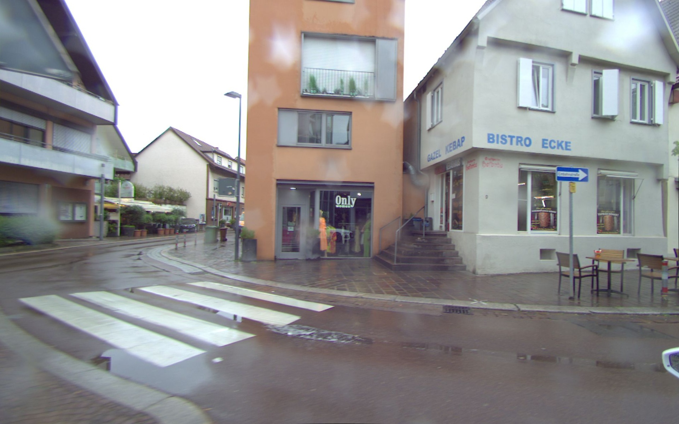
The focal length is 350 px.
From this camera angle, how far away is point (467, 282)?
1021 centimetres

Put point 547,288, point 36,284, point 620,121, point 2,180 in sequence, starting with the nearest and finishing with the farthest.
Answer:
point 36,284, point 547,288, point 620,121, point 2,180

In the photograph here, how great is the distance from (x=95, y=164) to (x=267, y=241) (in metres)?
15.2

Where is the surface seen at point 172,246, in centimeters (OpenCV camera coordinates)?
(-856, 153, 1757)

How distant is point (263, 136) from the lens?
13.0 metres

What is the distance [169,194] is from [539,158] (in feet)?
114

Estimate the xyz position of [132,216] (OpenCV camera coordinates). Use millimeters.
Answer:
(-16221, 123, 26889)

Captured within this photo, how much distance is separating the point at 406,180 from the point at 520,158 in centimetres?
462

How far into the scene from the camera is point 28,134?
1974 cm

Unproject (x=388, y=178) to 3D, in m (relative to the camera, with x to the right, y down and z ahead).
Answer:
(1.81, -1.36, 13.57)

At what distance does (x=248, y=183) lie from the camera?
1295 cm

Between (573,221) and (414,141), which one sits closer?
(573,221)

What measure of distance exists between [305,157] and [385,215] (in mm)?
3742

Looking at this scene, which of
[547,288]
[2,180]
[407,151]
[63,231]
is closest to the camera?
[547,288]

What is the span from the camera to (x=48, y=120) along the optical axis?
19708mm

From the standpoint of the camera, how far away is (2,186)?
17.5 m

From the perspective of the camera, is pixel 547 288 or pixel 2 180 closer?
pixel 547 288

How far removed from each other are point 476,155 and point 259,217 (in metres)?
7.77

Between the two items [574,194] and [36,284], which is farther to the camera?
[574,194]

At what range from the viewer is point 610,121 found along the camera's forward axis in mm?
10989

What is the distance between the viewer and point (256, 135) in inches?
512

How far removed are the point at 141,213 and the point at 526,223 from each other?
27.2 meters

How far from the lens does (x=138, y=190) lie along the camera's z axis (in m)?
32.9
